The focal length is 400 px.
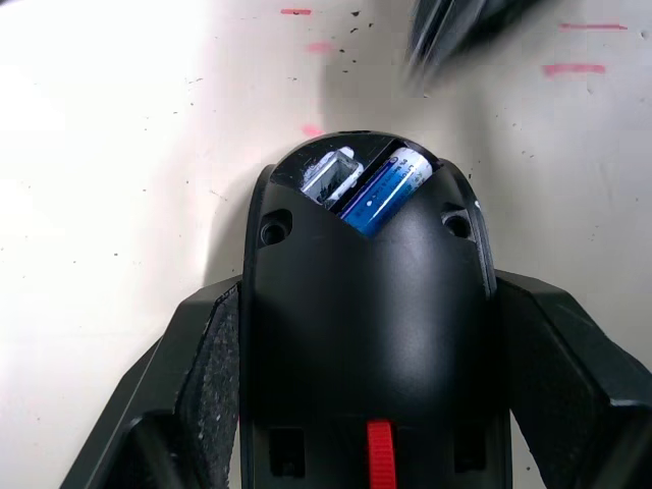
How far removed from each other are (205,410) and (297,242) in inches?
1.45

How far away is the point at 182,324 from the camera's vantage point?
6.8cm

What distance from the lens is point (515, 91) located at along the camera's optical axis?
0.127 metres

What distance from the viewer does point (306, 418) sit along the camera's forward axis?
0.075 meters

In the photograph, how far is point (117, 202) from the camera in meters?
0.116

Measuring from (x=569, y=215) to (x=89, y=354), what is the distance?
135 millimetres

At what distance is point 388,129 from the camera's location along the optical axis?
0.123 metres

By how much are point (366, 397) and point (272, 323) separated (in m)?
0.023

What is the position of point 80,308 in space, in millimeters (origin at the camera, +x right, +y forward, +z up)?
(-64, 106, -17)

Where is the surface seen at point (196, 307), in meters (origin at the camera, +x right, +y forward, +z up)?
(-0.023, 0.073, -0.011)

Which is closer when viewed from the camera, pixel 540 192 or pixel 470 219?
pixel 470 219

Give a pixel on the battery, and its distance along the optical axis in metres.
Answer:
[386, 189], 0.094 metres

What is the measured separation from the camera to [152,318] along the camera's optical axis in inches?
4.11

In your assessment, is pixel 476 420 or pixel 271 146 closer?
pixel 476 420

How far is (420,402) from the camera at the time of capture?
0.075 meters

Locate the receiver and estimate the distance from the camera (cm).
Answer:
[331,176], 9.8 cm

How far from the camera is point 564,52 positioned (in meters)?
0.132

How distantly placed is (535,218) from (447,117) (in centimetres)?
4.0

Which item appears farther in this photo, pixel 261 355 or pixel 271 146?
pixel 271 146
